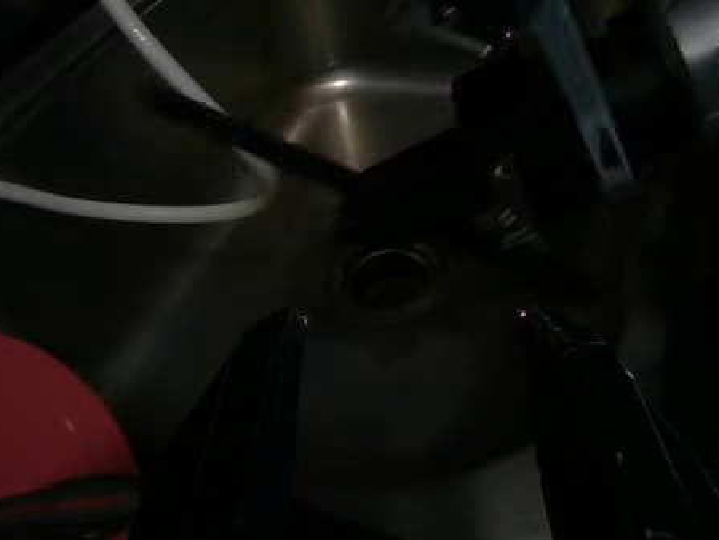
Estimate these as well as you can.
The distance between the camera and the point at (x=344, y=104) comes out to 63.9 centimeters.
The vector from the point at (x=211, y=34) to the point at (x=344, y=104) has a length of 16.2 centimeters.
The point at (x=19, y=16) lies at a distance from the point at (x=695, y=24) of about 40.6 centimeters.
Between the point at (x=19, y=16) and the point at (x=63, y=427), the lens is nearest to the point at (x=63, y=427).
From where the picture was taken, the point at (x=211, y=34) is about 51.8 centimeters away.
